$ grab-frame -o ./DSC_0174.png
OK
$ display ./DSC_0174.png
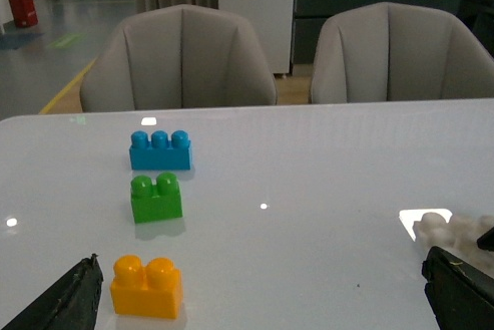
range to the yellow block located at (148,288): 38.1 cm
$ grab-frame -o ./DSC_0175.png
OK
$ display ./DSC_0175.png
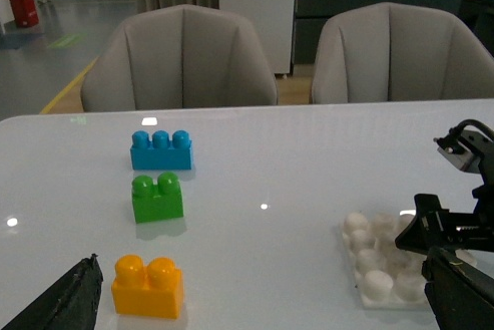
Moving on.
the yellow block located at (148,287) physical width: 6.9 cm
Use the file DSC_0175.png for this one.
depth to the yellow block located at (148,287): 38.1 cm
